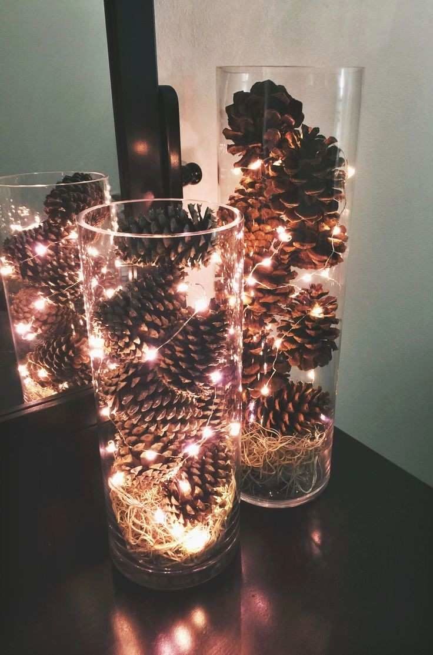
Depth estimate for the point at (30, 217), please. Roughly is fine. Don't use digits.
eighty-one centimetres
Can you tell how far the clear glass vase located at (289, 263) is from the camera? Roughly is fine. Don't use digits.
seventy-four centimetres
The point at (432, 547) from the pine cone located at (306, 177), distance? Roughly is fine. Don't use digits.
thirty-five centimetres
